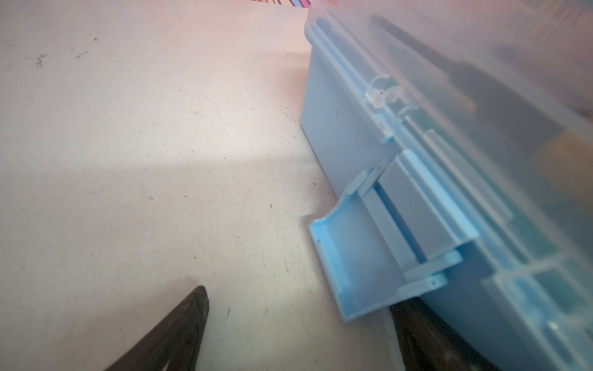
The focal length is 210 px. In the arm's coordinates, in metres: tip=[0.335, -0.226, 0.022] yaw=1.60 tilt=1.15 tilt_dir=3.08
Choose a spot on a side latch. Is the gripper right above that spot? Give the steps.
Side latch: at (346, 266)
Going straight down, the gripper lands at: (291, 307)
Error right in the picture ≈ 0.025 m
Error up in the picture ≈ 0.015 m
Picture right, in the arm's axes = (cos(yaw), sin(yaw)) = (cos(1.60), sin(1.60)) = (-0.029, 1.000)
Picture up, in the arm's axes = (-sin(yaw), cos(yaw)) = (-1.000, -0.029)
Move = error right × picture right + error up × picture up = 0.025 × (-0.029, 1.000) + 0.015 × (-1.000, -0.029) = (-0.016, 0.025) m
Target = tip + move = (0.335, -0.226) + (-0.016, 0.025) = (0.319, -0.201) m
Distance to move = √((-0.016)² + 0.025²) = 0.030 m
Lined up (within 0.02 m)? 0.030 ≥ 0.02, so no
